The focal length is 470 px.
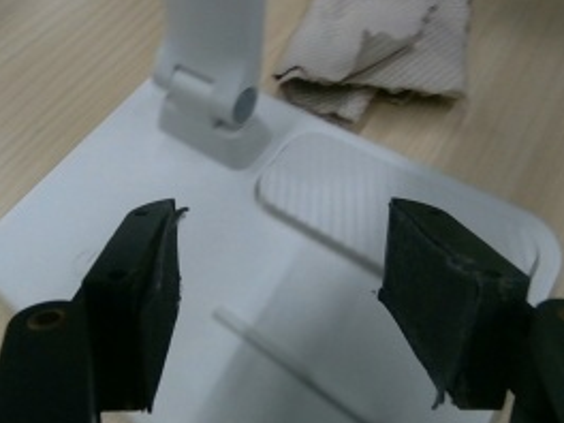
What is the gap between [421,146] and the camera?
0.195 metres

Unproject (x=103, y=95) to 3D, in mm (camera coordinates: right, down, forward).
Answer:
(-88, -58, 222)

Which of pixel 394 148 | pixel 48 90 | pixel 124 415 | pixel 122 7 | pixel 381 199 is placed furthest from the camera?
pixel 122 7

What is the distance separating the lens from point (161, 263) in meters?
0.082

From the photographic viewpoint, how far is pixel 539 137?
19.5 centimetres

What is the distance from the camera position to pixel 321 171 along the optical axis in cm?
16.4

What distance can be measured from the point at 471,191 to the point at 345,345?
68mm

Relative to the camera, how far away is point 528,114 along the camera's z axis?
202mm

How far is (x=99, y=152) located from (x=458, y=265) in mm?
149

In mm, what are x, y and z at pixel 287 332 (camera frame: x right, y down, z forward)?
(1, 36, 141)

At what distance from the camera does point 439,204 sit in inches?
6.12

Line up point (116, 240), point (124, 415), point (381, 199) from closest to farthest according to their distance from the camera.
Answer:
point (116, 240) → point (124, 415) → point (381, 199)

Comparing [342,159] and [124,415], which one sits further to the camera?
[342,159]

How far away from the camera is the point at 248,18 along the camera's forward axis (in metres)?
0.138

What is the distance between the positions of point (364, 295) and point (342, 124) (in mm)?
87

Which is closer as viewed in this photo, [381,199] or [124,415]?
[124,415]

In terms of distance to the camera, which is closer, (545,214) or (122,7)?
(545,214)

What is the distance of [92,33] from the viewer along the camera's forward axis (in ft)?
0.821

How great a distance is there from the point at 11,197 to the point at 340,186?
0.459 feet

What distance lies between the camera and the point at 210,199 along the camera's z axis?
6.56 inches

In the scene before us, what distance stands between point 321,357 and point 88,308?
8.4 cm

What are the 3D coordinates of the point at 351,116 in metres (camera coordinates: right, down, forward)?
(0.030, -0.041, 0.203)

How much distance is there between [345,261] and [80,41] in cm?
19.7
